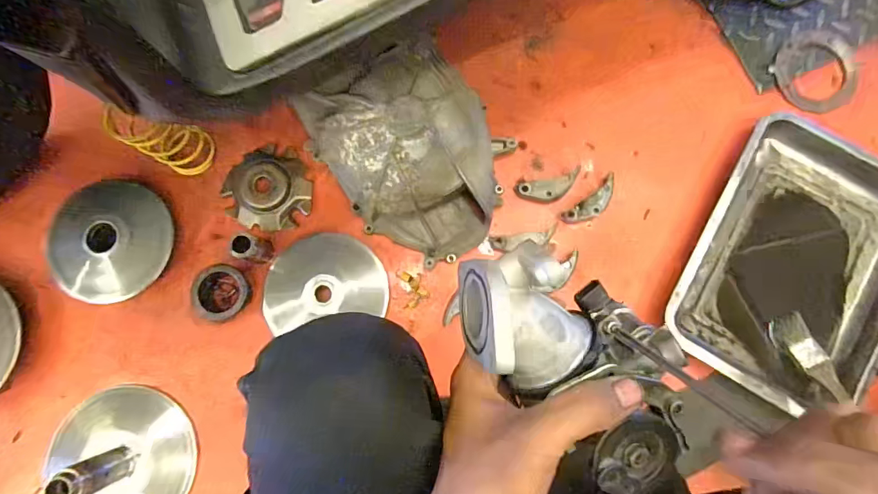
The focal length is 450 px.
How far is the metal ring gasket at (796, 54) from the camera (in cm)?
62.4
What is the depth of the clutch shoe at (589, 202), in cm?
59.7
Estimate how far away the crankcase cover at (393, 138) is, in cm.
56.9
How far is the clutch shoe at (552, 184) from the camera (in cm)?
59.5
